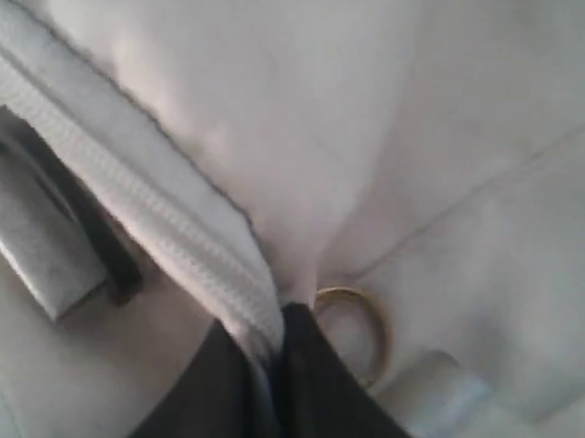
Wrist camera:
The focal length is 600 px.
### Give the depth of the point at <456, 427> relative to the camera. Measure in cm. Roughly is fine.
17cm or so.

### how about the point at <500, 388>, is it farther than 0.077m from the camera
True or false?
true

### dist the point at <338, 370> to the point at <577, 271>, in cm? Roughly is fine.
12cm

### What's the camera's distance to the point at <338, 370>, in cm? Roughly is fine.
Its depth is about 9cm.

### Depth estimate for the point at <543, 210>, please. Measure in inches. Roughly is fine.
Close to 7in.

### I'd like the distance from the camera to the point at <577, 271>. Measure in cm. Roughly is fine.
Around 18cm.

